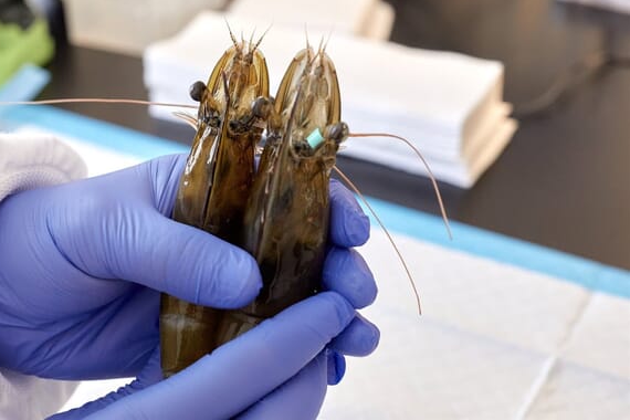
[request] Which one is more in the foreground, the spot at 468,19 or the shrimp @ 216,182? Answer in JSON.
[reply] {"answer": "shrimp @ 216,182"}
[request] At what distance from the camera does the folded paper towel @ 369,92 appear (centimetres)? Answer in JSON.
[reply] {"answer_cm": 65.1}
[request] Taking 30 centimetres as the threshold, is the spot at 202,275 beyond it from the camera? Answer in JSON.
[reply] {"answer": true}
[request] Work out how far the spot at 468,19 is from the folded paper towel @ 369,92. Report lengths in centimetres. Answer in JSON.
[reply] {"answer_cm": 18.0}
